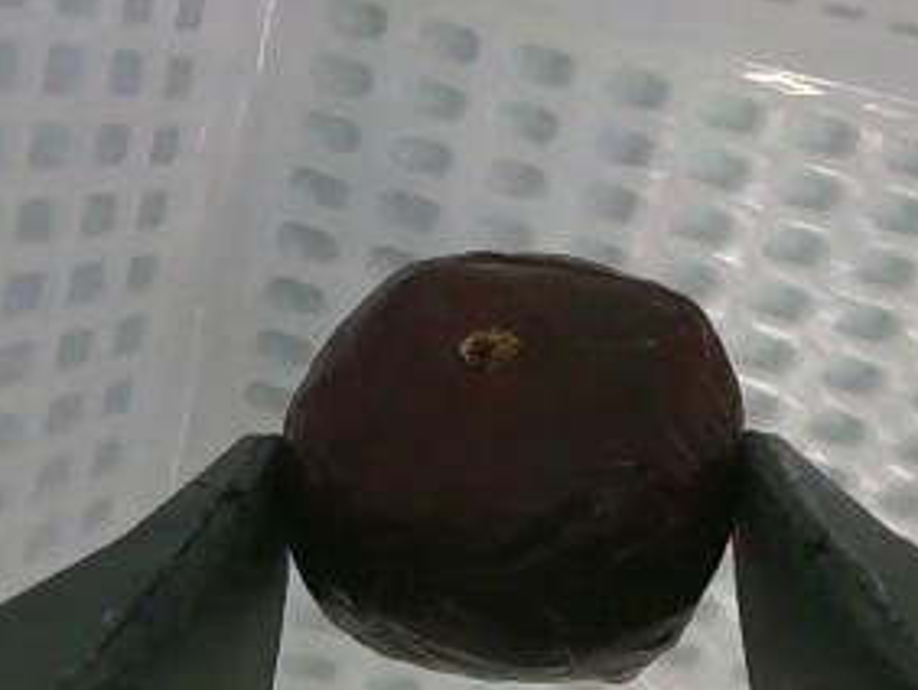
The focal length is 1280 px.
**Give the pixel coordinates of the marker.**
Can't see any marker.

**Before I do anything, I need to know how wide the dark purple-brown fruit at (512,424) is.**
5 cm.

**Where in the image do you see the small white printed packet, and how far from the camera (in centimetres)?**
Not visible.

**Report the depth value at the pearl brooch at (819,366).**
Can't see any pearl brooch.

